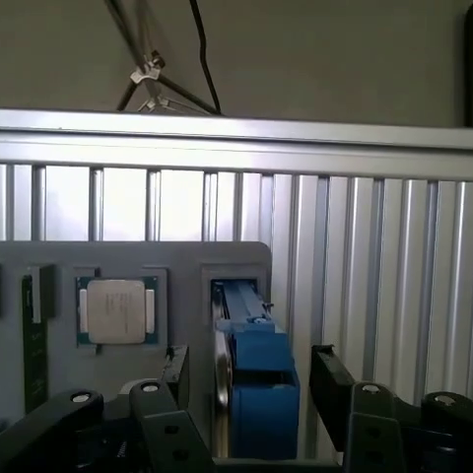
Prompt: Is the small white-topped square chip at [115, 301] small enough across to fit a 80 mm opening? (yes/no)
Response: Yes.

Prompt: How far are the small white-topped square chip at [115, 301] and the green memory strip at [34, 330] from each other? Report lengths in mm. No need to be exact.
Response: Roughly 55 mm in a straight line.

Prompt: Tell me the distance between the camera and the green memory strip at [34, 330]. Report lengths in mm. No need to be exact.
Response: Close to 252 mm.

